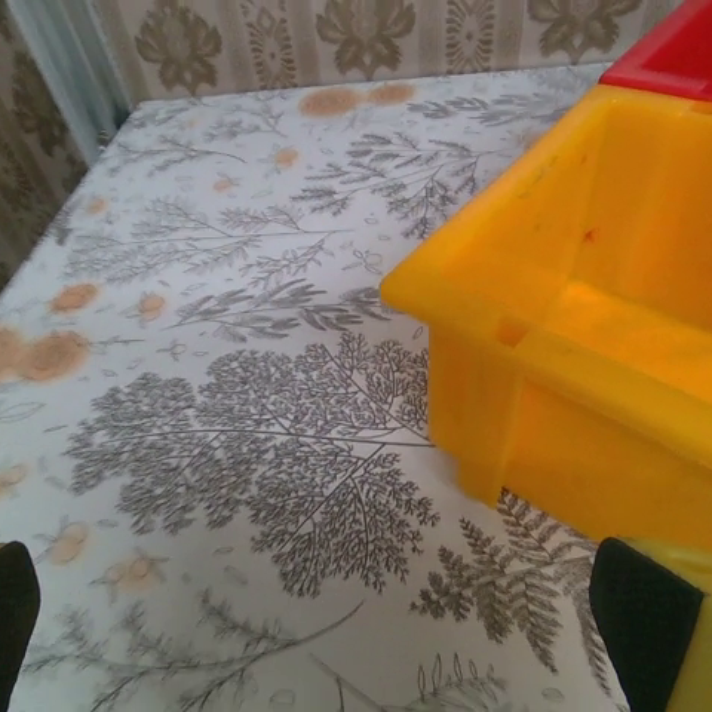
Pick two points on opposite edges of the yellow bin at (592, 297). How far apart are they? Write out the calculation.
Physical span ≈ 13.5 cm
Opposite edges: (577, 106), (577, 527)
Apparent span = 527 - 106 = 421 px
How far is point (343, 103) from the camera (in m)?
0.378
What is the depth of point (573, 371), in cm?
12.2
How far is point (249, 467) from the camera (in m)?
0.209
